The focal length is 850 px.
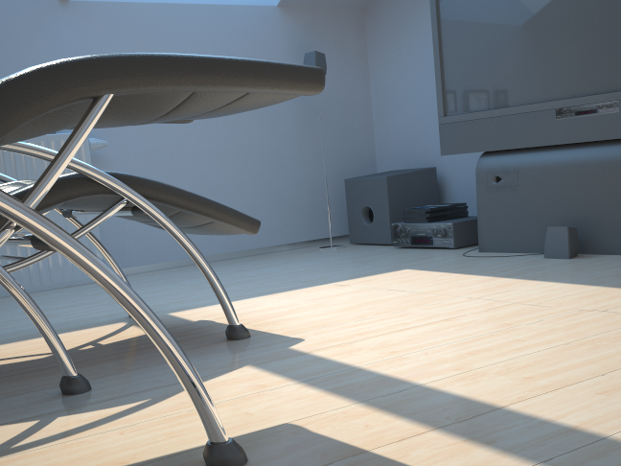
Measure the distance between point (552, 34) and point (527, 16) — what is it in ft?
0.54

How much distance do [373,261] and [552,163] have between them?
984mm

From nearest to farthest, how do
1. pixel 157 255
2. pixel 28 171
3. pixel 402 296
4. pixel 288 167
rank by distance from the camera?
pixel 402 296 < pixel 28 171 < pixel 157 255 < pixel 288 167

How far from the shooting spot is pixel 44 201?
2.28 m

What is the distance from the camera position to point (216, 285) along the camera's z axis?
2.54m

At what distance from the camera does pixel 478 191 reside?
427 centimetres

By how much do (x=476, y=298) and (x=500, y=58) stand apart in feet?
5.36

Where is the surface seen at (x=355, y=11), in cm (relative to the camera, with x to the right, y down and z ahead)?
(29, -144, 564)

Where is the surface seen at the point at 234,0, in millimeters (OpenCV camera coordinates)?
(-458, -1388, 5140)

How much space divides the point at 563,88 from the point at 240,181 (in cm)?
203

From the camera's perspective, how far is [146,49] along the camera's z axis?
4.79 meters

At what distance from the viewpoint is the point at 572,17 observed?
12.6 ft

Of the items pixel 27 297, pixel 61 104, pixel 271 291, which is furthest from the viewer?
pixel 271 291

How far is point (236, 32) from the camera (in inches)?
202

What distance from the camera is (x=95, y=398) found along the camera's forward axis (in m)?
2.00

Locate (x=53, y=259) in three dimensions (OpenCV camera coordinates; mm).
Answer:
(-1339, 137, 4363)

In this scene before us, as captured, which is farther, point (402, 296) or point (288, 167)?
point (288, 167)

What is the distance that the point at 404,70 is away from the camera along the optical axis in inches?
214

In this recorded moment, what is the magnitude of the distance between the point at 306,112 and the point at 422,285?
233 centimetres

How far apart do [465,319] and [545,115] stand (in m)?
1.71

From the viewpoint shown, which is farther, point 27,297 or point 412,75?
point 412,75

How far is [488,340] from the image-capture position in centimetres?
226

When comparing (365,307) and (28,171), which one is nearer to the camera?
(365,307)
